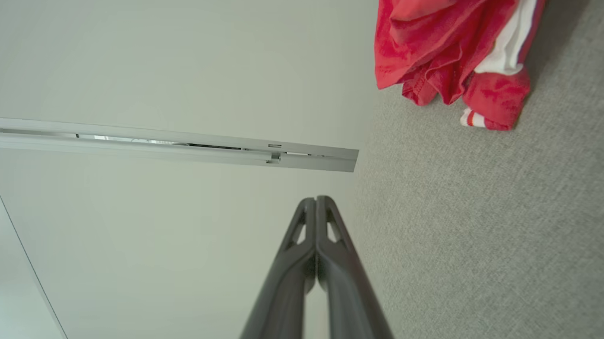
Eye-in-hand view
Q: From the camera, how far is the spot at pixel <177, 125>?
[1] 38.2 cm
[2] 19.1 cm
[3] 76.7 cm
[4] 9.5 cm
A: 3
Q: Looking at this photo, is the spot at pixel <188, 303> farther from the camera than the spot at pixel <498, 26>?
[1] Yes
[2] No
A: 1
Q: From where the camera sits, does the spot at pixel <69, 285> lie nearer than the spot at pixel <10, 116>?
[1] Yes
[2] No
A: 2
